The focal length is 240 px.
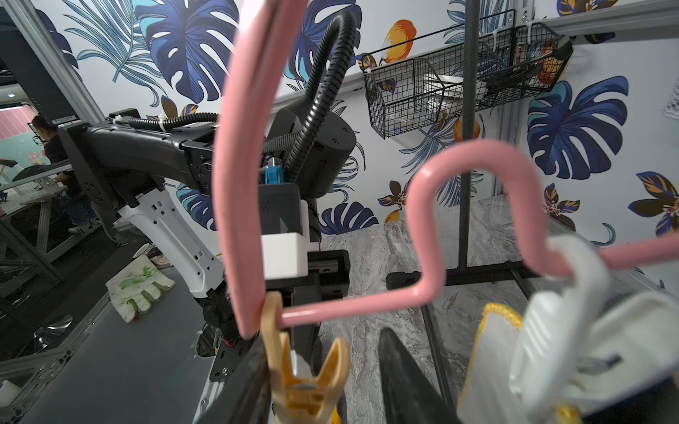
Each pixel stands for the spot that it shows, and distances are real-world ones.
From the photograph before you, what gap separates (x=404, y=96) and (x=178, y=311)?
0.785 metres

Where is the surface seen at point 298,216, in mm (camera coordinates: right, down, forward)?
(-17, 4, 128)

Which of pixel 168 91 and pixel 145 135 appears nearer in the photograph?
pixel 145 135

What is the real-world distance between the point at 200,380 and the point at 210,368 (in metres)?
0.022

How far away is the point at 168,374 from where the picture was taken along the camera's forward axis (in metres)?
0.495

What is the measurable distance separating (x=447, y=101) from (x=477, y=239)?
32.0cm

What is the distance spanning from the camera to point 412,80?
56.6 cm

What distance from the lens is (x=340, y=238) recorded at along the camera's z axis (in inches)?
28.57

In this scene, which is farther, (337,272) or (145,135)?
(145,135)

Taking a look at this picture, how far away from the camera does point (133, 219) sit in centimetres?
37.1

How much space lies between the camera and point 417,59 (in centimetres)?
54.6

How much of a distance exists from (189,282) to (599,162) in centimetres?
82.0

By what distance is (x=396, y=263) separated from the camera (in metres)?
0.590

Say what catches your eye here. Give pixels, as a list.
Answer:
- yellow peg (305, 389)

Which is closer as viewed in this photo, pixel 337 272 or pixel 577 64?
pixel 337 272

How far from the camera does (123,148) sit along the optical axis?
0.962 ft

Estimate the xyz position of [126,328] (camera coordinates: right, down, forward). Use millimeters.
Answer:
(-536, 299, 627)

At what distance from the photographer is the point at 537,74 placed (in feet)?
1.577
